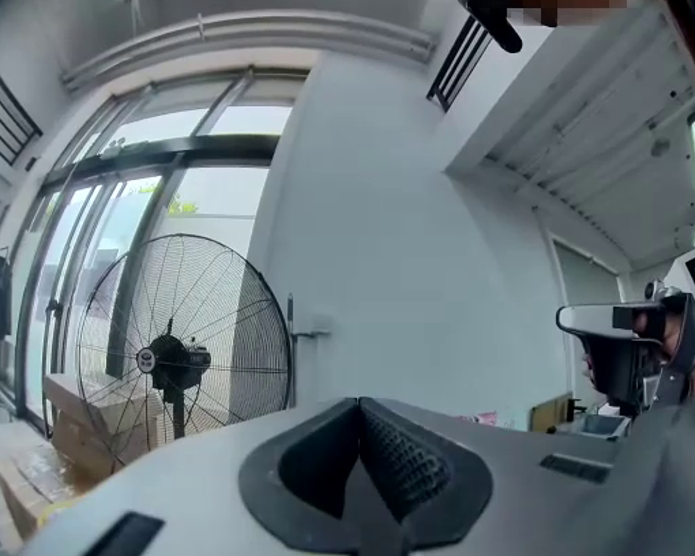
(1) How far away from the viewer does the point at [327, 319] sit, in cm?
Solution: about 91 cm
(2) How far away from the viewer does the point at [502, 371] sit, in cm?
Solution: about 102 cm
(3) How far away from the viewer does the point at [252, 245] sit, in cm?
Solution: about 96 cm
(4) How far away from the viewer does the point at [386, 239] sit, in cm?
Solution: about 113 cm
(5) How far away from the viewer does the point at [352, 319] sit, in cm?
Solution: about 93 cm
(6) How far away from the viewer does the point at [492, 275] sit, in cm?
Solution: about 124 cm
